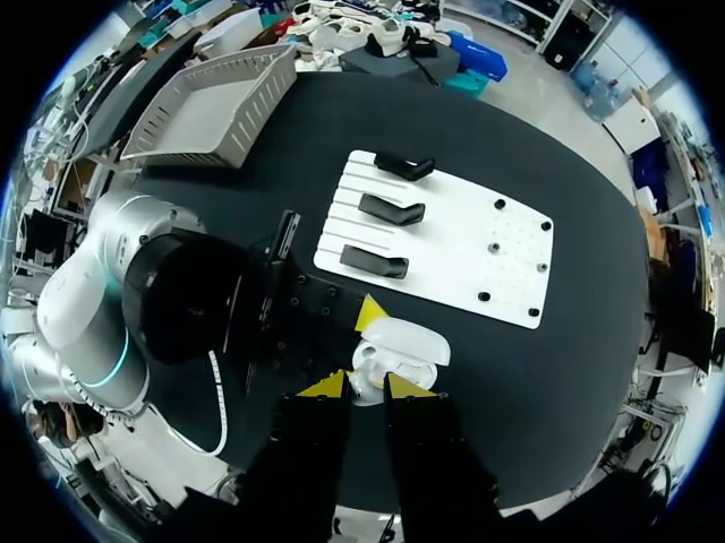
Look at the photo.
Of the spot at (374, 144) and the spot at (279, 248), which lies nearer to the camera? the spot at (279, 248)
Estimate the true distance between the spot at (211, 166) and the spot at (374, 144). 25.9 cm
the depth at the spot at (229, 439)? 27.1 cm
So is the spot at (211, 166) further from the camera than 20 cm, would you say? yes
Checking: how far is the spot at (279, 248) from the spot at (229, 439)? 33.8 cm
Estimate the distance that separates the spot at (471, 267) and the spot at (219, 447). 46.0 cm
